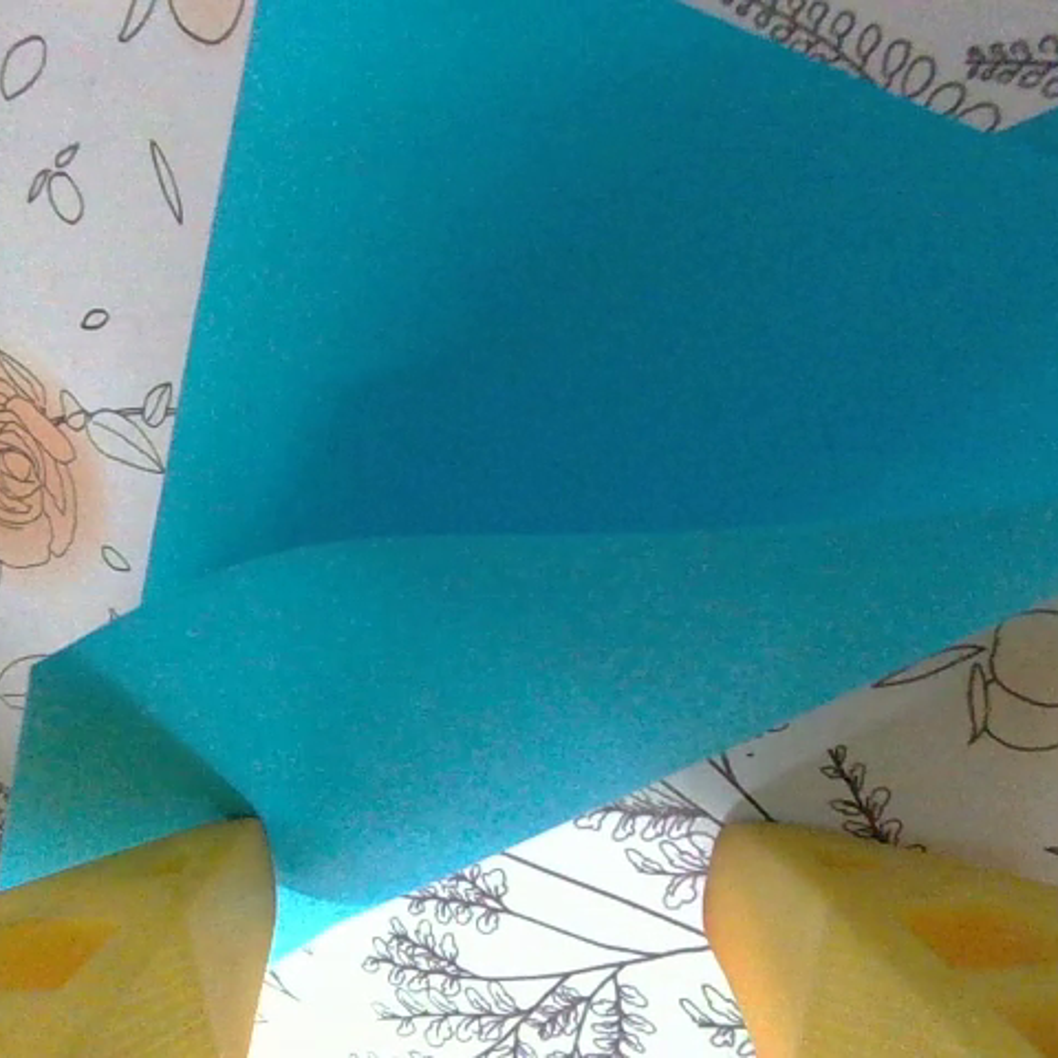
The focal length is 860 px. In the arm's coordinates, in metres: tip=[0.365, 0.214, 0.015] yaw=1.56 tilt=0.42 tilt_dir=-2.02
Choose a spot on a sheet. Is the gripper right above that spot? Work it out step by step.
Sheet: at (666, 444)
Going straight down, the gripper lands at: (511, 851)
Gap right in the image: about 0.016 m
Gap up in the image: about 0.046 m
Image right, in the arm's axes = (cos(yaw), sin(yaw)) = (cos(1.56), sin(1.56)) = (0.011, 1.000)
Image up, in the arm's axes = (-sin(yaw), cos(yaw)) = (-1.000, 0.011)
Move = gap right * image right + gap up * image up = 0.016 * (0.011, 1.000) + 0.046 * (-1.000, 0.011) = (-0.046, 0.017) m
Goal = tip + move = (0.365, 0.214) + (-0.046, 0.017) = (0.319, 0.231) m
Length of the move = sqrt((-0.046)^2 + 0.017^2) = 0.049 m
Lined up (within 0.02 m)? 0.049 >= 0.02, so no
